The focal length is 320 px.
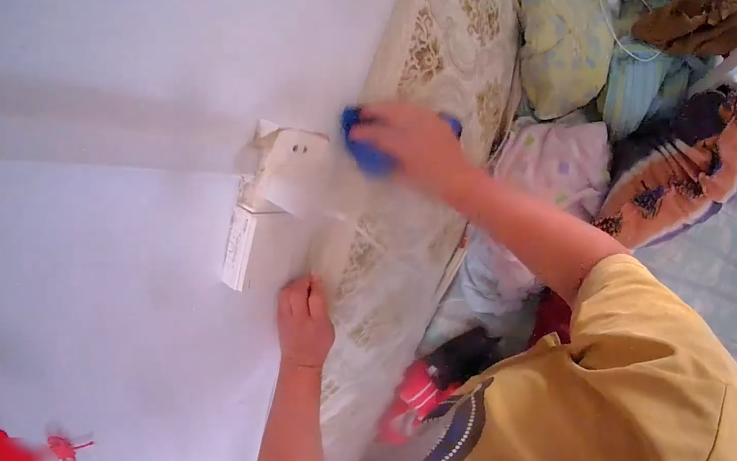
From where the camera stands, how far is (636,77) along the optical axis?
45.9 cm

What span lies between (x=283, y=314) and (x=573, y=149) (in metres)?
0.710

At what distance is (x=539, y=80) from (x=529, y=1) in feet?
0.619

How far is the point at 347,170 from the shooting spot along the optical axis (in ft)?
1.319

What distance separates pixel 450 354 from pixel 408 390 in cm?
17.5

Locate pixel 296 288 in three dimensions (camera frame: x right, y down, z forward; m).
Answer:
(-0.097, 0.079, 0.420)

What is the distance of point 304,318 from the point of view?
0.412 m

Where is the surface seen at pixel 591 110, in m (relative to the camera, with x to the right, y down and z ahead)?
(0.533, -0.276, 0.589)

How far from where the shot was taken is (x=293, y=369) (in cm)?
40.9

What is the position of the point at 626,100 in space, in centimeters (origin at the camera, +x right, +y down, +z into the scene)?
(58.5, -28.4, 50.5)

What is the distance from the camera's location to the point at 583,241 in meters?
0.302

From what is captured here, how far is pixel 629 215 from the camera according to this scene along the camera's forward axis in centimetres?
49.6

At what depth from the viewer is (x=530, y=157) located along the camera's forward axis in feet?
2.236

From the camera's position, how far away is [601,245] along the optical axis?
294 millimetres

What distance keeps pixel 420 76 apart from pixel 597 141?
0.519 meters

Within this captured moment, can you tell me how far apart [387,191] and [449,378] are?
757mm

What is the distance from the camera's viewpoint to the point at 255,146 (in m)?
0.288
